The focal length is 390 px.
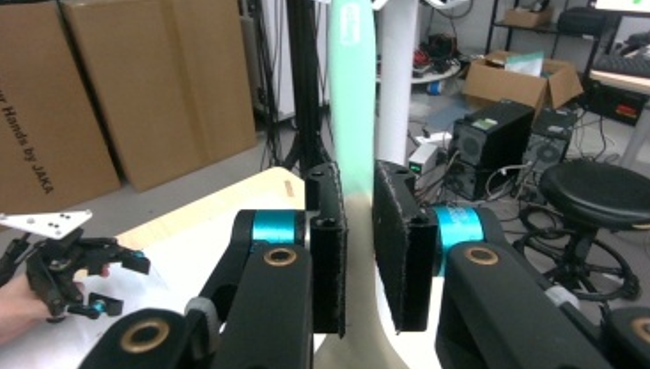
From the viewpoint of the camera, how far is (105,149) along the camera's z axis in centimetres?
180.2

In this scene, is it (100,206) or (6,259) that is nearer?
(6,259)

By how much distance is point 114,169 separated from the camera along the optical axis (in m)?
1.872

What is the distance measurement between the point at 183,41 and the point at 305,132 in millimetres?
801

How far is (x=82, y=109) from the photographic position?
166.3 cm

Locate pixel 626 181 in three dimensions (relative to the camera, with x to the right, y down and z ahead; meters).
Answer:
(0.824, -0.008, 1.066)

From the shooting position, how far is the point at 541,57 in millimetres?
2285

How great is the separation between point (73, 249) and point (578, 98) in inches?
115.04

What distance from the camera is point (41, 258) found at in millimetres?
447

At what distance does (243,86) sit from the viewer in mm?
2062

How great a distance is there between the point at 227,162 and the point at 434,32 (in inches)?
84.97

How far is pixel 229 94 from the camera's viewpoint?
202.9cm

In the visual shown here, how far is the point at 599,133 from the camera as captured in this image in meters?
2.277

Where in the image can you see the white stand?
[397,64]

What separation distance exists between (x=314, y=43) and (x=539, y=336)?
4.251 feet

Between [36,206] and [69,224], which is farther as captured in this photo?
[36,206]

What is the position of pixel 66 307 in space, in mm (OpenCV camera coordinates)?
(-301, 143, 439)

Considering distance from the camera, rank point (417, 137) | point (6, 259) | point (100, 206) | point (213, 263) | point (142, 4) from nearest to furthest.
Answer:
point (6, 259)
point (213, 263)
point (142, 4)
point (100, 206)
point (417, 137)

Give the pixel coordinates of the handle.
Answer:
(351, 75)
